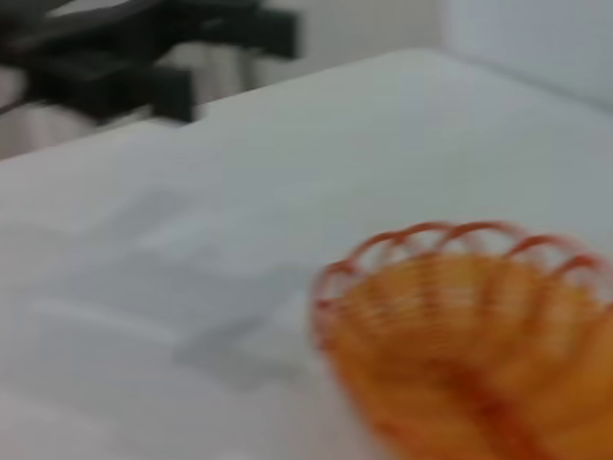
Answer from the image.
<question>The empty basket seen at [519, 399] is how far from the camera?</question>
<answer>37.9 cm.</answer>
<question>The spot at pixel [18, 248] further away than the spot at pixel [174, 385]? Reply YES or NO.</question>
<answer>YES.</answer>
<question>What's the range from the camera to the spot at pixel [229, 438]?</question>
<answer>38.9 cm.</answer>
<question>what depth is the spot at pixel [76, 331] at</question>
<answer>48.5 cm.</answer>
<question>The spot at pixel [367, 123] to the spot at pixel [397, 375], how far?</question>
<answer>32.3 cm.</answer>
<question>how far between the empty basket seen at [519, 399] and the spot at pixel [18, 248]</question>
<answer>33.8 cm.</answer>
